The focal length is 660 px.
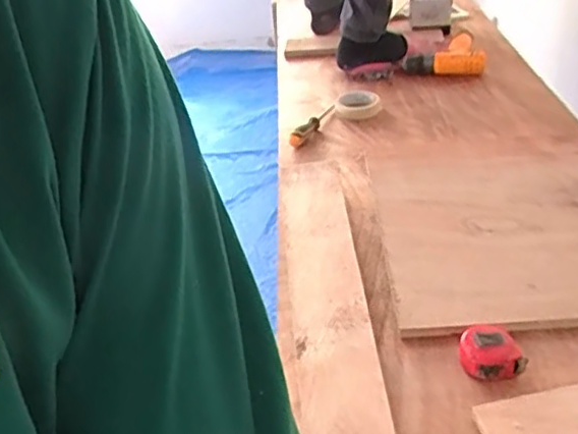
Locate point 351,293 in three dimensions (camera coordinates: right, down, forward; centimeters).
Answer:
(8.4, 10.3, 88.1)

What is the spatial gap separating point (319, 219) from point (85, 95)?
813 mm

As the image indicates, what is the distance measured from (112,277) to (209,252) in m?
0.055

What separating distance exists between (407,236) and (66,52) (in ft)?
2.677

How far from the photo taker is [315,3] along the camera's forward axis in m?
1.792

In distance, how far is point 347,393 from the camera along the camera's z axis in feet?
2.469

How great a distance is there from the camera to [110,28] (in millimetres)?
227

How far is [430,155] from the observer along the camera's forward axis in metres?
1.169

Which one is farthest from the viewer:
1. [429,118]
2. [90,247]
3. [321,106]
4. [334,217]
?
[321,106]

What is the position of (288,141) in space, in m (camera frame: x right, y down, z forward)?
(-0.001, -0.150, 1.303)

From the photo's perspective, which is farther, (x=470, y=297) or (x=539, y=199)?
(x=539, y=199)

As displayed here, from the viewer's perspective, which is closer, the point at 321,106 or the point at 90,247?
the point at 90,247

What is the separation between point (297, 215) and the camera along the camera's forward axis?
1047mm

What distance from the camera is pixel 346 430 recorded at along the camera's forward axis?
2.312ft

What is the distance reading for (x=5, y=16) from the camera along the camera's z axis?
0.649 ft

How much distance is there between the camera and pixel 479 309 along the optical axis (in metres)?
0.850

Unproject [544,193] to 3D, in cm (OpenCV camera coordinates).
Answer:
(39.8, -3.7, 102.1)

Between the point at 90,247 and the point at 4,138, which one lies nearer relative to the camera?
the point at 4,138

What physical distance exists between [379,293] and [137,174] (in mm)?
712

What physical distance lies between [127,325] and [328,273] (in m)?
0.664

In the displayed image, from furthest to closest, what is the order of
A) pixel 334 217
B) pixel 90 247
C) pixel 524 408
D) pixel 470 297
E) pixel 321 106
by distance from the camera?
pixel 321 106 → pixel 334 217 → pixel 470 297 → pixel 524 408 → pixel 90 247

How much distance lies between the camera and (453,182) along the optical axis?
104.5 centimetres

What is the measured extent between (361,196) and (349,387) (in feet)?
1.430
